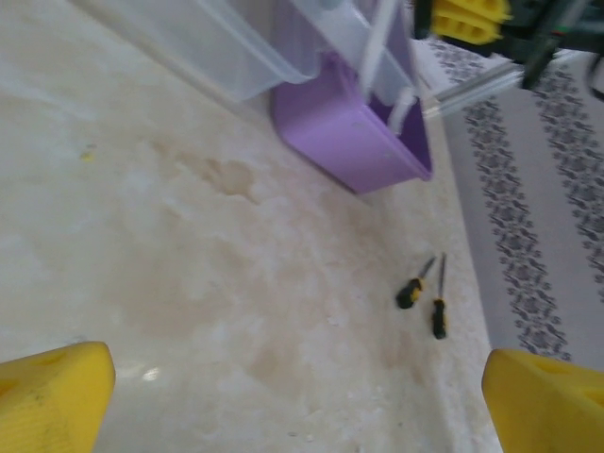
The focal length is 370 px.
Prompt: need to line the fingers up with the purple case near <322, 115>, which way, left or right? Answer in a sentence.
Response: The lateral correction needed for the purple case near <322, 115> is to the right.

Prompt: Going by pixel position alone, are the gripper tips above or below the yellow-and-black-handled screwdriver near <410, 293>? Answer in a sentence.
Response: In the picture, the gripper tips are below the yellow-and-black-handled screwdriver near <410, 293>.

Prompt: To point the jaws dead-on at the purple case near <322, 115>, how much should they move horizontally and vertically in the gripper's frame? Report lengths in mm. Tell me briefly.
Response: You'd move 16 mm to the right and 30 mm up.

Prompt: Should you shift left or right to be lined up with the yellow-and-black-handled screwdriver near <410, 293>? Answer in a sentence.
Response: Compared with the jaws, the yellow-and-black-handled screwdriver near <410, 293> is off to the right.

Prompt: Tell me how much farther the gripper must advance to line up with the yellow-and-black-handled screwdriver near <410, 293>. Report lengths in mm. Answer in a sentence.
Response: For the fingertips to be even with the yellow-and-black-handled screwdriver near <410, 293>, the arm must advance 245 mm.

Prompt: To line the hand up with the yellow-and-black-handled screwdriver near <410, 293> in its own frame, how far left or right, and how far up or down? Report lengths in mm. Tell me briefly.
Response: Move 115 mm to the right and 153 mm down.

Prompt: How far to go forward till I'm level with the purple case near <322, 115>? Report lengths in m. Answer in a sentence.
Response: Projected onto the approach axis, the distance from the fingertips to the purple case near <322, 115> comes to 0.20 m.

